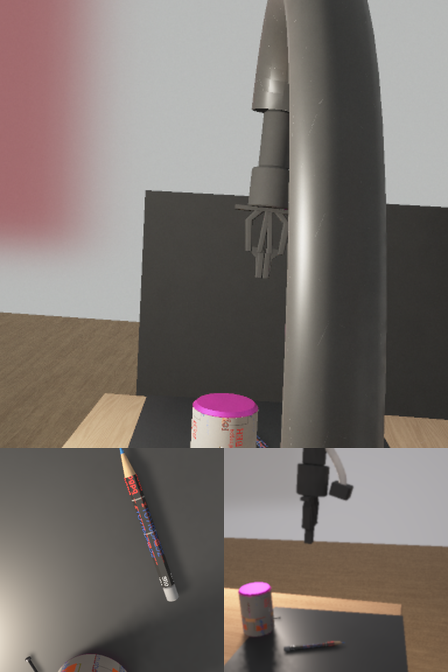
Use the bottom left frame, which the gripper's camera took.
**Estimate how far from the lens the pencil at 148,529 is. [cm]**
31.1 cm.

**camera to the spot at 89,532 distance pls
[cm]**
32.5 cm.

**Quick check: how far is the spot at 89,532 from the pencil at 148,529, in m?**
0.050 m.

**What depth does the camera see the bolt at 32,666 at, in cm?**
35.9 cm.

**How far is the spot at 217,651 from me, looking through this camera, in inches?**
13.6 in.

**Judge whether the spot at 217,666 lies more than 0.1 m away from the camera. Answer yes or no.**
Yes.

